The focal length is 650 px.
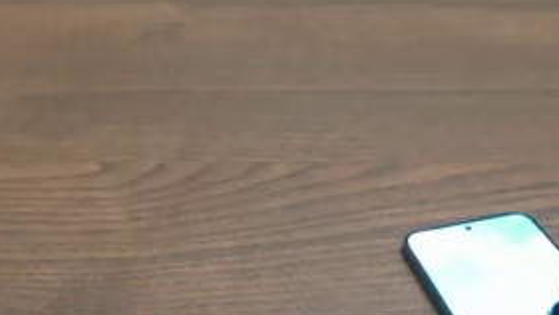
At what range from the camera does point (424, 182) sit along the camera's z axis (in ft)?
1.298

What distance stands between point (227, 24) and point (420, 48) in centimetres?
16.8

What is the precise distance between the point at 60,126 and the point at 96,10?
192mm

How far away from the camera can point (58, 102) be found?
45.9cm

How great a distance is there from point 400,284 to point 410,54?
0.815 feet

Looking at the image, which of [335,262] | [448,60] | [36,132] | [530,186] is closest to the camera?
[335,262]

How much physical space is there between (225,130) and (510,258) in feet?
0.639

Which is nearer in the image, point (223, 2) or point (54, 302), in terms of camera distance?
point (54, 302)

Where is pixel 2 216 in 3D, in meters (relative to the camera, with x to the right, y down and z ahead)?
(-0.155, 0.033, 0.360)

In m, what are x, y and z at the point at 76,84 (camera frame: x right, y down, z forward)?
(-0.153, -0.055, 0.478)

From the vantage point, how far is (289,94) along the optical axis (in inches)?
18.64

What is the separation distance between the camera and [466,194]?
0.388 m

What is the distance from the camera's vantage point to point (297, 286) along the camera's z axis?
32.8 cm

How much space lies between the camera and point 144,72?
0.494 meters

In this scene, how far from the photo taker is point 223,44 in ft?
1.763

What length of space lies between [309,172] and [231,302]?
111 millimetres

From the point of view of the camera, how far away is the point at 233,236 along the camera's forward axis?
0.355 m

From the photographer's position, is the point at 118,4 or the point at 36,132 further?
the point at 118,4

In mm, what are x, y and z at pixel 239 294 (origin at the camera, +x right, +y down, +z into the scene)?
(-20, 66, 323)

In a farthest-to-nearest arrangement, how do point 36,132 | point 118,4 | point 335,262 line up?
point 118,4, point 36,132, point 335,262

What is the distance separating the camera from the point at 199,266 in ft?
1.104

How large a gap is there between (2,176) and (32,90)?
0.102 metres
